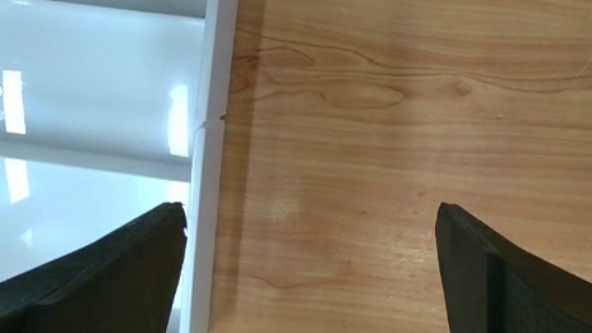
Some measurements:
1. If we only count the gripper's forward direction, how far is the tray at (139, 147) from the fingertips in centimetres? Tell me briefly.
Roughly 11 centimeters.
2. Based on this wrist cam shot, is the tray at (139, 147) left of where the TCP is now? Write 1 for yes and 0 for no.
1
